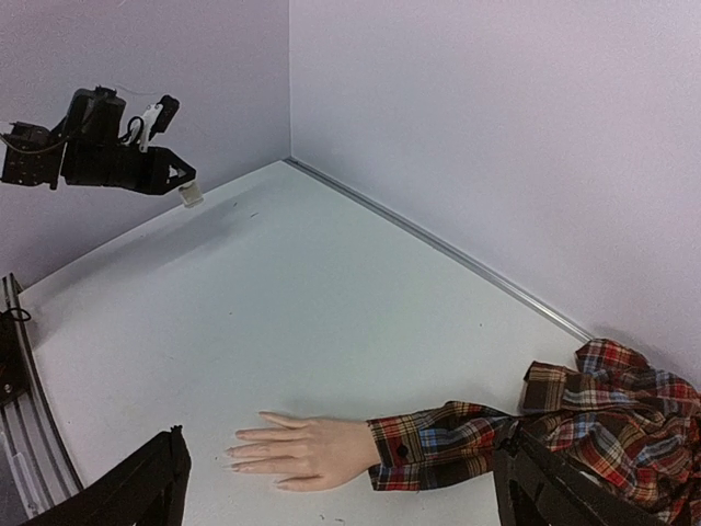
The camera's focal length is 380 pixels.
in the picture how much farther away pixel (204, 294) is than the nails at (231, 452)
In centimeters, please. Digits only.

21.4

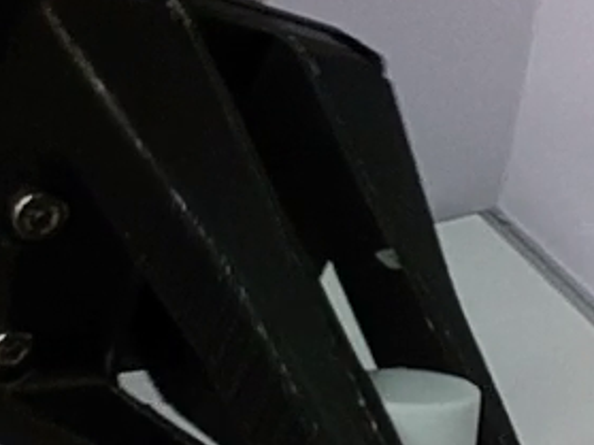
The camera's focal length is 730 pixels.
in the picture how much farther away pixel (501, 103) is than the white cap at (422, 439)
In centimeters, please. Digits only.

81.2

